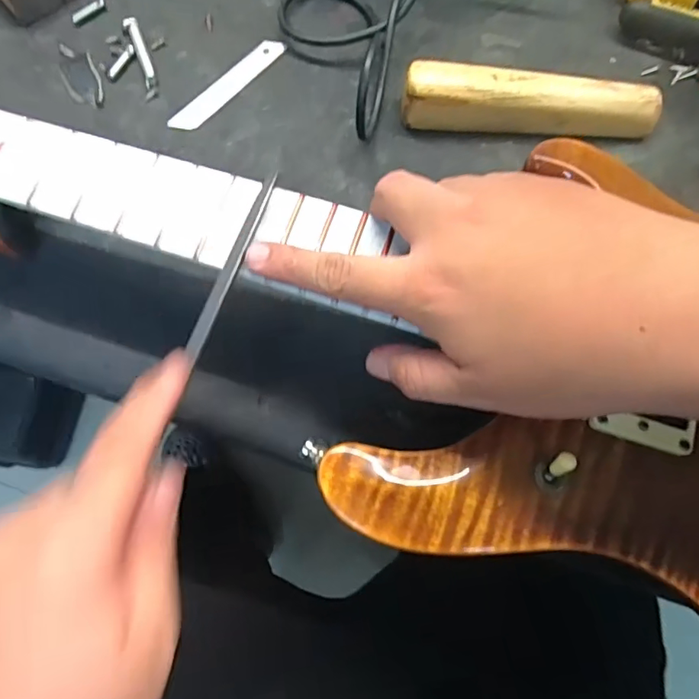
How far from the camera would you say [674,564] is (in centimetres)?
23.9

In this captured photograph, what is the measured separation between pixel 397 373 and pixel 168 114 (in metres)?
0.269

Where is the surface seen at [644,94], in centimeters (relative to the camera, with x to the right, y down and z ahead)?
(19.2, -16.6, 34.0)

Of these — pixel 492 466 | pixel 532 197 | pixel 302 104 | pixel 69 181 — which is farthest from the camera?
pixel 302 104

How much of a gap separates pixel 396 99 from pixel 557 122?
0.111 metres

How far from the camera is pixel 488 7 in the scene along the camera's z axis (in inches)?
15.69

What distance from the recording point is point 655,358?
0.176 m

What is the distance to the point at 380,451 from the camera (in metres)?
0.251

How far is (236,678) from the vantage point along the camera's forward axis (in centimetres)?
50.1

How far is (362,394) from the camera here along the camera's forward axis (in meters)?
0.308

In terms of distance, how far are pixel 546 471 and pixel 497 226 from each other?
0.377 ft

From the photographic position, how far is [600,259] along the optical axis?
0.186m

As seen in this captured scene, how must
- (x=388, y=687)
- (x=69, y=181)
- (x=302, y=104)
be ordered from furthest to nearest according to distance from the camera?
(x=388, y=687) → (x=302, y=104) → (x=69, y=181)

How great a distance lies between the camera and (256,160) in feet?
1.187

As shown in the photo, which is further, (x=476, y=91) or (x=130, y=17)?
(x=130, y=17)

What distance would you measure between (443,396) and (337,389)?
0.093 meters

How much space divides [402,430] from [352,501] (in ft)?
0.250

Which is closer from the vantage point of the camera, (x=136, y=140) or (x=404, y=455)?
(x=404, y=455)

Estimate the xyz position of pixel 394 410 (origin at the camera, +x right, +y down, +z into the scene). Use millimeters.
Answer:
(26, 36, 307)

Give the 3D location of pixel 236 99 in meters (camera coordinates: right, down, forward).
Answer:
(-0.082, -0.181, 0.378)

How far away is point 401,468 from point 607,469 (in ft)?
0.317

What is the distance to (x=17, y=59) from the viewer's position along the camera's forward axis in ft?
1.269
